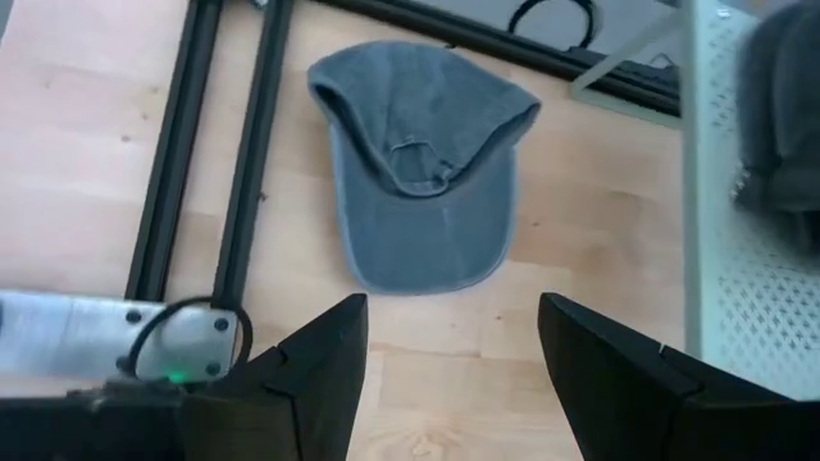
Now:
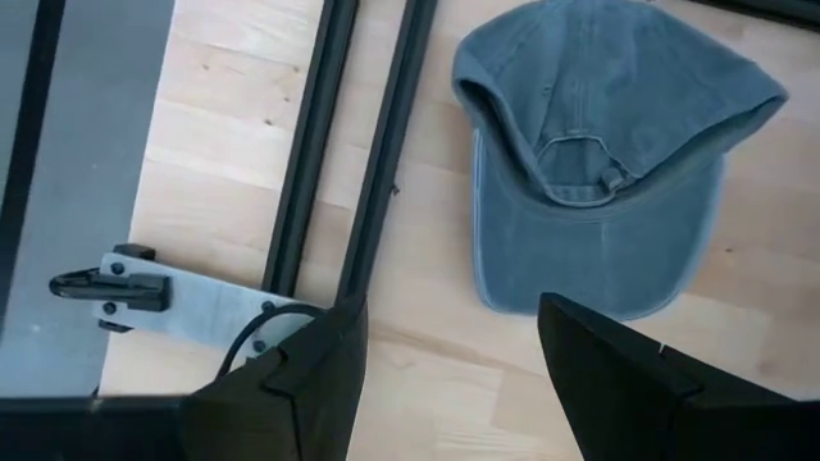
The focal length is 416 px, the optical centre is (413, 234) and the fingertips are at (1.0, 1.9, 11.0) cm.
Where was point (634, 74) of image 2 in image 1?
[446, 96]
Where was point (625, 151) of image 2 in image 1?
[449, 151]
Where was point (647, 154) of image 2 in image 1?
[465, 150]
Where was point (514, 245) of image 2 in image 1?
[378, 233]
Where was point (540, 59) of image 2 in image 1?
[375, 86]
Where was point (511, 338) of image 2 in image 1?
[386, 320]
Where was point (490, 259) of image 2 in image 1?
[358, 247]
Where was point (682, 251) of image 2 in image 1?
[501, 225]
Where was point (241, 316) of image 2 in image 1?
[100, 332]
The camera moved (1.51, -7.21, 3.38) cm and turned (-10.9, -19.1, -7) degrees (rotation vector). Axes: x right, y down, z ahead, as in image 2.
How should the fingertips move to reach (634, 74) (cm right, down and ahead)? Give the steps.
Match in image 1: (446, 96)
Lens distortion: small
With the camera's turn undone = (446, 96) rotated by (10.9, 19.1, 7) degrees = (632, -4)
Parallax in y = -4 - 74 = -78 px
Pixels from centre = -4 - 234 = -238 px
Depth = (focal length * move down - pixels from centre * move ahead) / parallax = (416 * (-7.21) - (-238) * 3.38) / (-78) = (-2999.36 - (-804.44)) / (-78) = -2194.92 / (-78) = 28.1 cm
Right of the camera ~ 15.1 cm
Down from the camera ~ -11.0 cm
From the fingertips = (right, down, depth) - fingertips = (15.1, -11.0, 28.1) - (1.0, 1.9, 11.0) = (14.1, -12.9, 17.1) cm
Between the fingers? no
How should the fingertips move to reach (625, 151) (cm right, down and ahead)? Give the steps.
Match in image 1: (449, 151)
Lens distortion: small
With the camera's turn undone = (449, 151) rotated by (10.9, 19.1, 7) degrees = (623, 66)
Parallax in y = 66 - 151 = -85 px
Pixels from centre = 66 - 234 = -168 px
Depth = (focal length * move down - pixels from centre * move ahead) / parallax = (416 * (-7.21) - (-168) * 3.38) / (-85) = (-2999.36 - (-567.84)) / (-85) = -2431.52 / (-85) = 28.6 cm
Right of the camera ~ 14.7 cm
Down from the camera ~ -5.8 cm
From the fingertips = (right, down, depth) - fingertips = (14.7, -5.8, 28.6) - (1.0, 1.9, 11.0) = (13.7, -7.7, 17.6) cm
Between the fingers? no
